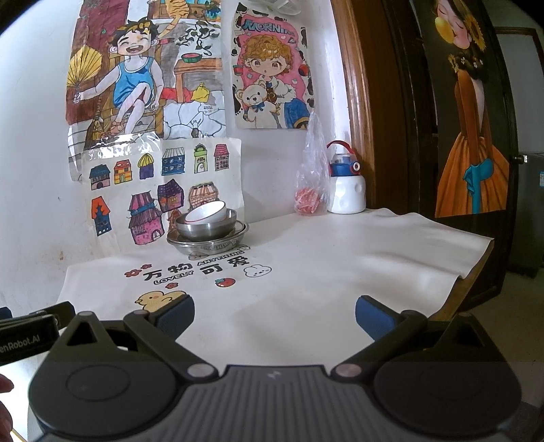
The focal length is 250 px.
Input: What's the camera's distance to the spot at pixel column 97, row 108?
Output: approx. 37.9 centimetres
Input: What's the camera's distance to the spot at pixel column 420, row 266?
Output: approx. 31.3 centimetres
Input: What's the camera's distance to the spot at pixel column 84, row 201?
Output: approx. 41.4 centimetres
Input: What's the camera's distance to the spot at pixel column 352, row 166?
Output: approx. 60.5 centimetres
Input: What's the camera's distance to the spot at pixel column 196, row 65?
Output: approx. 47.4 centimetres
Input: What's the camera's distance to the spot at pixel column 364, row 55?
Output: approx. 56.8 centimetres
